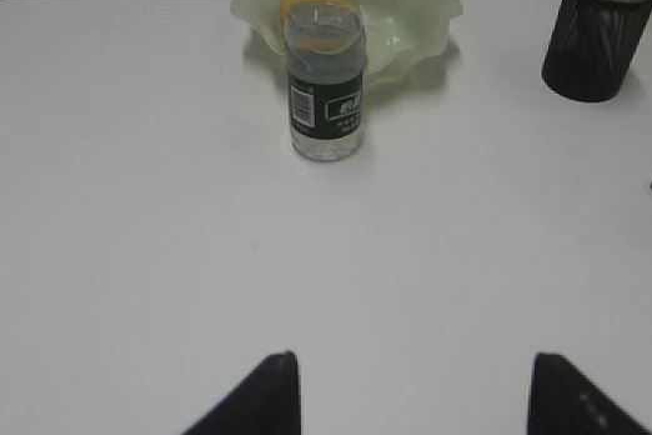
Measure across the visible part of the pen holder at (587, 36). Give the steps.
Real size ≈ 7.4 cm
Edges: (559, 14), (636, 46)
Size in pixels = √((636 − 559)² + (46 − 14)²) = 83 px
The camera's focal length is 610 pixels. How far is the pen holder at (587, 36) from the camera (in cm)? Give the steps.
Distance from the camera = focal length × real size / size in pixels = 610 × 7.4 / 83 = 54.4 cm
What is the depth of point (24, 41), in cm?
58.4
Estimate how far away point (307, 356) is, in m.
0.39
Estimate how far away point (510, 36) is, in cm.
65.4
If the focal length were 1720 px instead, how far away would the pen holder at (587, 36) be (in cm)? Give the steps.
Distance from the camera = focal length × real size / size in pixels = 1720 × 7.4 / 83 = 153.3 cm
